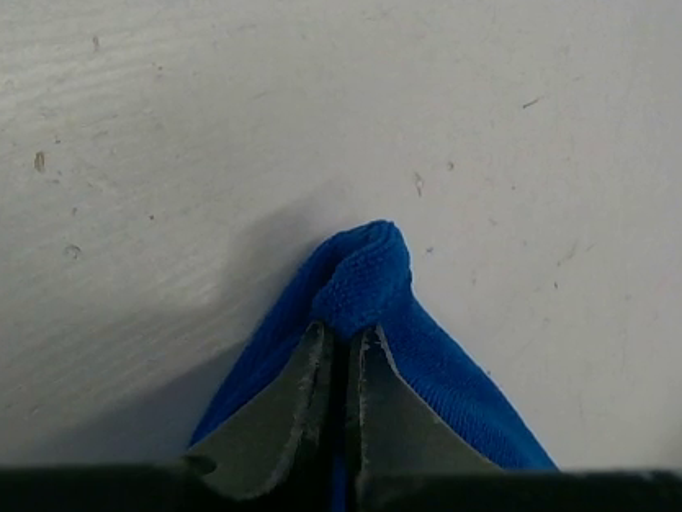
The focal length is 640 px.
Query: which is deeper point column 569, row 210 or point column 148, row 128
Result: point column 569, row 210
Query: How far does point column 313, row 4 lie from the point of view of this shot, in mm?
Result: 162 mm
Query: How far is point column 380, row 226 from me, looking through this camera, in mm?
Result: 153 mm
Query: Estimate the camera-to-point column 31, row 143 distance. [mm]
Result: 125 mm
